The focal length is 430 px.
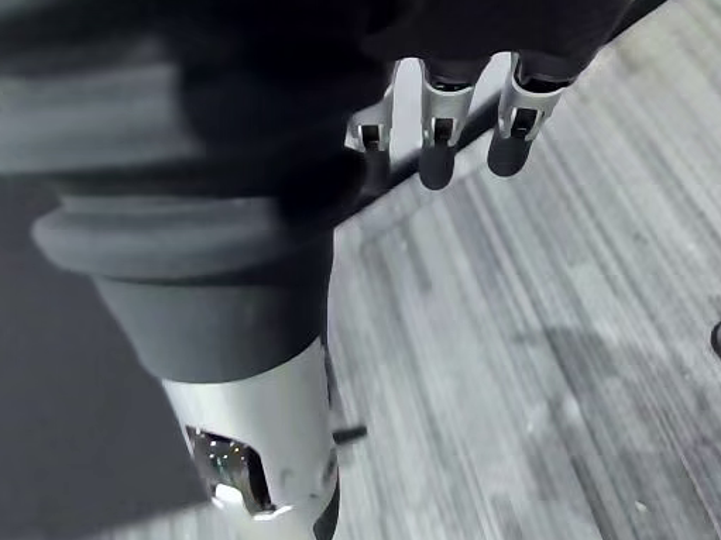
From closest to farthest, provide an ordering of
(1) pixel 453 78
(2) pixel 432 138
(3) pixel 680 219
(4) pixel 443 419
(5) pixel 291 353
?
(5) pixel 291 353, (1) pixel 453 78, (2) pixel 432 138, (3) pixel 680 219, (4) pixel 443 419

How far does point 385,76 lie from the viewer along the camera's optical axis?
0.07 m

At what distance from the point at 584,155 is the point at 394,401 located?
50.5 cm

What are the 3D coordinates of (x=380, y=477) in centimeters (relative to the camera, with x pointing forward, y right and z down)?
(74.5, 3.4, 35.9)

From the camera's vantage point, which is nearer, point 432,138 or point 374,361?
point 432,138

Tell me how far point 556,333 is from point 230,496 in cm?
61.8

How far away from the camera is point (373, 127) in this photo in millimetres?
131

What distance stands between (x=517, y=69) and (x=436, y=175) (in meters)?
0.07

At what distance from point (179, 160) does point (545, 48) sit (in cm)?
6.5

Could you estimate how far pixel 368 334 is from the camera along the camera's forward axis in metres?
0.82

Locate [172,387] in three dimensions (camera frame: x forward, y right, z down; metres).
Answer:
(0.067, -0.029, 0.018)

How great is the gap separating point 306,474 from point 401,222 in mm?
763

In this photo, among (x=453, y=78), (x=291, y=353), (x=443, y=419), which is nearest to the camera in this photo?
(x=291, y=353)

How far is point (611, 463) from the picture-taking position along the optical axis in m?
0.54

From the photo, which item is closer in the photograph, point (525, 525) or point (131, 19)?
point (131, 19)

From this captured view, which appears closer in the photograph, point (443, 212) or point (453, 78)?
point (453, 78)

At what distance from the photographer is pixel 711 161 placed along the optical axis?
1.748 feet

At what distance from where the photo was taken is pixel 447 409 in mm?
690

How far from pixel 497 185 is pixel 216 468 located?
70.9 centimetres

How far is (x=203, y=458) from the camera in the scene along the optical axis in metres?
0.07

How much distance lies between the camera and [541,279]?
2.089 ft

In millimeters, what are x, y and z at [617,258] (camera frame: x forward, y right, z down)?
(581, 354, -16)

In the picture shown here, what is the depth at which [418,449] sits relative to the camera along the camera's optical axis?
71.1 centimetres
